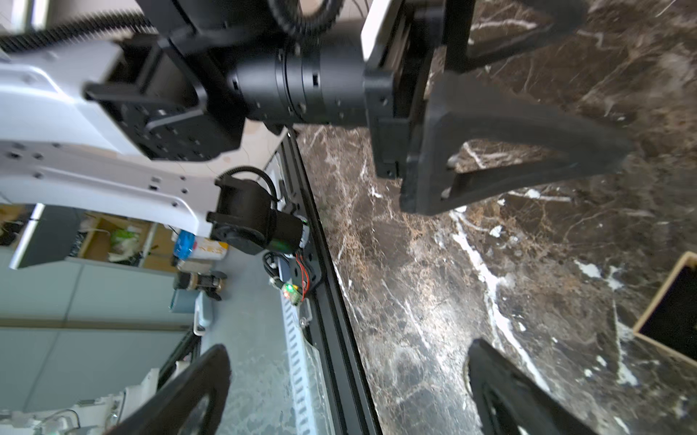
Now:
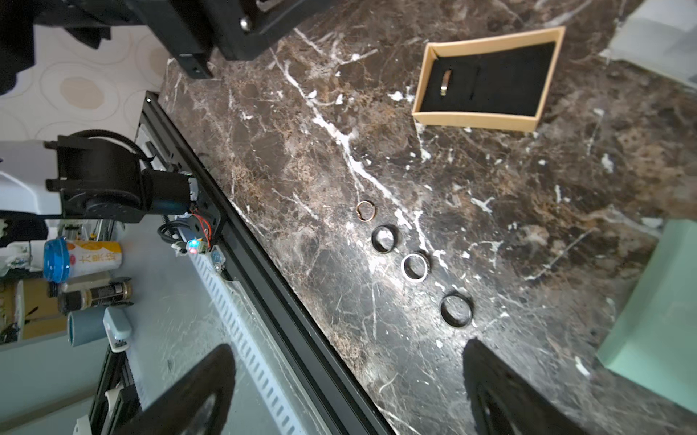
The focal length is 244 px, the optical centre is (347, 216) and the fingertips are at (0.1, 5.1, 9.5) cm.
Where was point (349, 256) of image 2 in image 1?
[461, 424]
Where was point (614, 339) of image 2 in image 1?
out of view
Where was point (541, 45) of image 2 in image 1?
out of view
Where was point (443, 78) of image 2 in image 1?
out of view
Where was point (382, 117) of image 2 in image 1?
[558, 285]
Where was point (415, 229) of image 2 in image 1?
out of view
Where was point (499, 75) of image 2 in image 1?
out of view
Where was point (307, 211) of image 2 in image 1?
[417, 330]
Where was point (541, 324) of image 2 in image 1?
out of view
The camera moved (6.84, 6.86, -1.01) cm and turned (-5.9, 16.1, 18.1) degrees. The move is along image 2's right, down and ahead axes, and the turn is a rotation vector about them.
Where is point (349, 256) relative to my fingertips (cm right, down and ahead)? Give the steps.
Match in image 1: (461, 424)
Lens distortion: small, but non-square pixels can throw off triangulation
Depth: about 23.9 cm
Right of the camera: about 0.3 cm
Down from the camera: about 3.7 cm
From the fingertips = (right, down, depth) - fingertips = (0.3, 3.7, 23.9) - (0.1, 5.1, 9.5) = (0.2, -1.4, 14.4) cm
Would closing now pinch that exact spot? no
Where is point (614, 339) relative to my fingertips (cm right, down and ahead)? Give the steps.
Match in image 1: out of view, so can't triangulate
Depth: about 13.3 cm
Right of the camera: about 14.6 cm
Down from the camera: about 6.3 cm
From the fingertips = (right, down, depth) - fingertips = (14.6, 6.3, 13.3) - (0.1, 5.1, 9.5) = (14.5, 1.2, 3.8) cm
Would closing now pinch that exact spot? no
